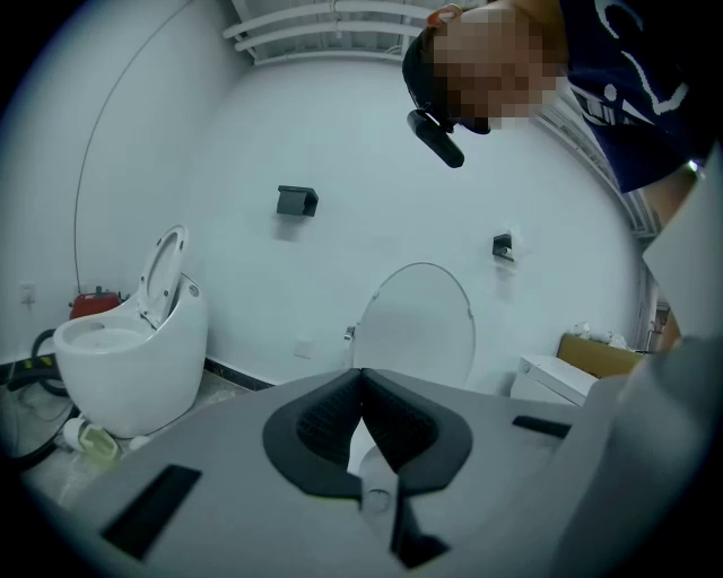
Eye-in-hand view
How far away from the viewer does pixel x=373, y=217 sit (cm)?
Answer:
83.4 centimetres.
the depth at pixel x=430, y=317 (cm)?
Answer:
50.2 centimetres.
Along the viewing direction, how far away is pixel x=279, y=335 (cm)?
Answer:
85.1 centimetres.
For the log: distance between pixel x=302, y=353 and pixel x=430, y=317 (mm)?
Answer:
686 millimetres.
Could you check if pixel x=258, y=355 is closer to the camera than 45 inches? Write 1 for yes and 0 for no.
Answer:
1
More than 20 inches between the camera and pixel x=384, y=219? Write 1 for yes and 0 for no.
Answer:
1
